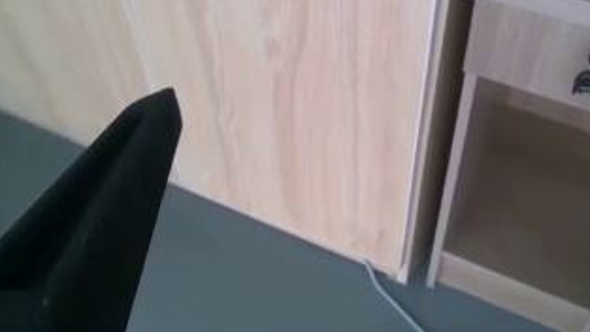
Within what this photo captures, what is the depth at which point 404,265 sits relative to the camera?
0.955 meters

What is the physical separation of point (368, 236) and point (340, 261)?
5.61 inches

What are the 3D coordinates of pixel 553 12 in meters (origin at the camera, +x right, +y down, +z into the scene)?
(0.233, -0.138, 0.530)

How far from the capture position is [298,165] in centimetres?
87.8

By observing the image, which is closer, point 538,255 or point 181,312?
point 538,255

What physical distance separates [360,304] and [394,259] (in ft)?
0.378

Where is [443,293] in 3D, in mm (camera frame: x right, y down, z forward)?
(249, 212, 1015)

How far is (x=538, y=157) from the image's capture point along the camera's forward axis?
3.356ft

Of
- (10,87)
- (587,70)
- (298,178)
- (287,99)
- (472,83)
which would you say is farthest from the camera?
(10,87)

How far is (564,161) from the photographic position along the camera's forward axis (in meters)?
1.014

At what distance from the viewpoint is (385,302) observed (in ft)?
3.326

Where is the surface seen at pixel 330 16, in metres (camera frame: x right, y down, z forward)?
(0.040, -0.160, 0.657)

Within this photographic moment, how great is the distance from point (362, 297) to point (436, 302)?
0.397 ft

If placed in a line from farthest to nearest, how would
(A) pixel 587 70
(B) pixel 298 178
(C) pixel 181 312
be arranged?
1. (C) pixel 181 312
2. (B) pixel 298 178
3. (A) pixel 587 70

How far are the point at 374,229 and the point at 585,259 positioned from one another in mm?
332

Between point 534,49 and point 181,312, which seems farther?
point 181,312

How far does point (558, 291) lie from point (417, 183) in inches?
11.84

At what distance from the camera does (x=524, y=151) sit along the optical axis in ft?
3.386

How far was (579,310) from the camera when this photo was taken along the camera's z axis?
88.6 cm

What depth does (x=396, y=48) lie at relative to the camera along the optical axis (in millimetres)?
648

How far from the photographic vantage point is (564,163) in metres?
1.012

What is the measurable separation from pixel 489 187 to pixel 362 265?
24.9 cm
